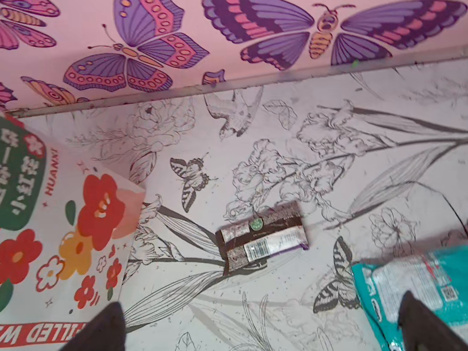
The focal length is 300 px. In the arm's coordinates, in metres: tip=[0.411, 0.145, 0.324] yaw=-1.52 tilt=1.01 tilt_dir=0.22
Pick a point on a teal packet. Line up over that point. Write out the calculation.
Teal packet: at (454, 279)
Where the gripper would land: (329, 326)
Offset right in the picture ≈ 0.136 m
Offset up in the picture ≈ 0.038 m
Picture right, in the arm's axes = (cos(yaw), sin(yaw)) = (cos(-1.52), sin(-1.52)) = (0.051, -0.999)
Picture up, in the arm's axes = (-sin(yaw), cos(yaw)) = (0.999, 0.051)
Move = offset right · picture right + offset up · picture up = 0.136 · (0.051, -0.999) + 0.038 · (0.999, 0.051) = (0.045, -0.134) m
Target = tip + move = (0.411, 0.145) + (0.045, -0.134) = (0.456, 0.011) m
Length of the move = √(0.045² + (-0.134)²) = 0.141 m
Already lined up (within 0.02 m)? 0.141 ≥ 0.02, so no
